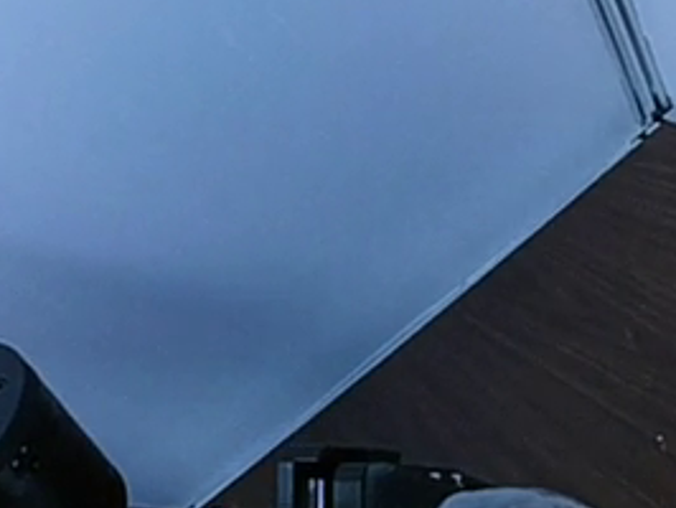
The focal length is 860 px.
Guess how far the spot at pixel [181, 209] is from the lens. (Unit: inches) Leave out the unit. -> 28.6
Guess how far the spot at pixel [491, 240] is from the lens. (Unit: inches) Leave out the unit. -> 34.5
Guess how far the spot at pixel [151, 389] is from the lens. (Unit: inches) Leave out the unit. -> 30.3
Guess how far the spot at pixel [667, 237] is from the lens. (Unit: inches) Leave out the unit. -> 28.2
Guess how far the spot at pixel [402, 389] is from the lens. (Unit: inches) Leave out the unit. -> 29.4
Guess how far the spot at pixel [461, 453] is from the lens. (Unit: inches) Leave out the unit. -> 25.9
